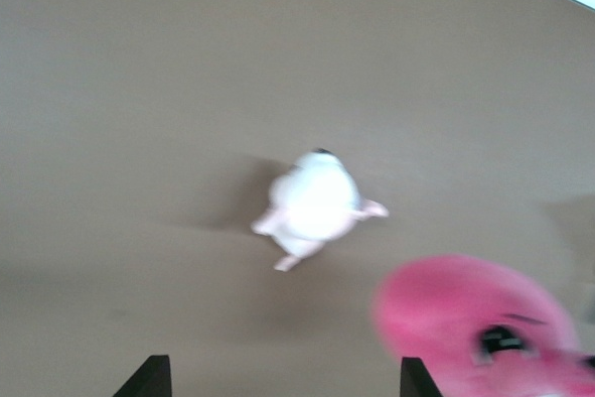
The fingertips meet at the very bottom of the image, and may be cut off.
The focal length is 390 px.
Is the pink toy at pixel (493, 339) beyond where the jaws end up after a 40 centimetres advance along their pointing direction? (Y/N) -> N.
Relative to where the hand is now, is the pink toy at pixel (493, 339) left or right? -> Right.
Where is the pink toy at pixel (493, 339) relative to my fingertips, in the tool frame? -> Right by 18.3 centimetres, down by 5.6 centimetres, forward by 19.8 centimetres.
